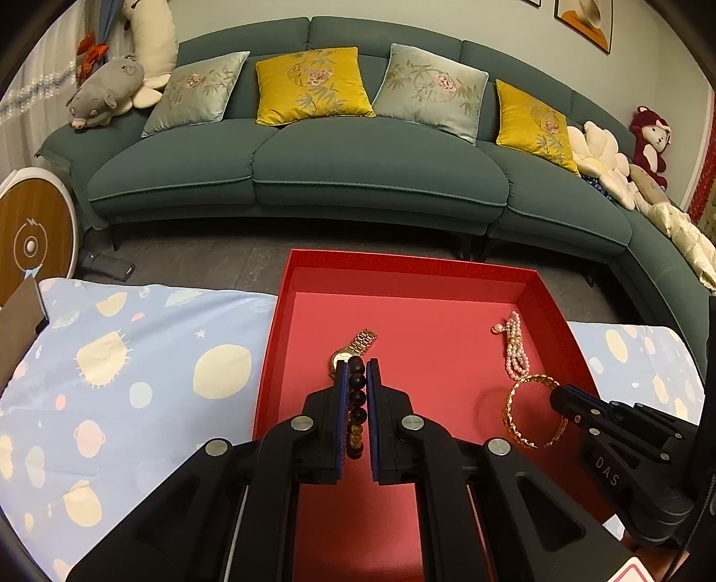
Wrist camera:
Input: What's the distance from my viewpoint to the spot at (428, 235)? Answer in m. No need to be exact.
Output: 1.04 m
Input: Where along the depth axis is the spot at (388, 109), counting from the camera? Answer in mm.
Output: 855 mm
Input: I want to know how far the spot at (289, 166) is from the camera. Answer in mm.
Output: 617 mm
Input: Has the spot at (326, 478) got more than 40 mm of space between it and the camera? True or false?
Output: True
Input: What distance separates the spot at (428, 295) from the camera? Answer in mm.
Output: 258 mm
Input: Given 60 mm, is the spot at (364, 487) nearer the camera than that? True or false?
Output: False
